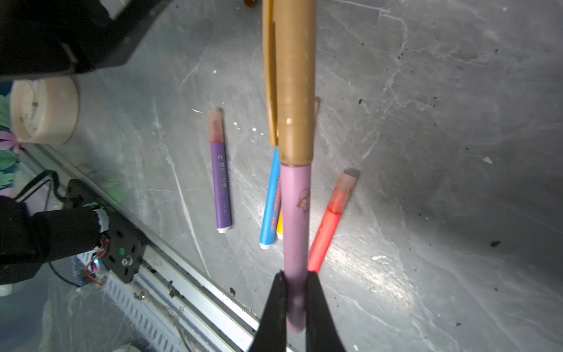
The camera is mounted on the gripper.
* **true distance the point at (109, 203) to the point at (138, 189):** 7.2 cm
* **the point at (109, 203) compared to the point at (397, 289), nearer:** the point at (397, 289)
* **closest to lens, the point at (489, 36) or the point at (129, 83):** the point at (489, 36)
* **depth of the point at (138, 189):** 29.3 cm
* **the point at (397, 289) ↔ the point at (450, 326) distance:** 4.4 cm
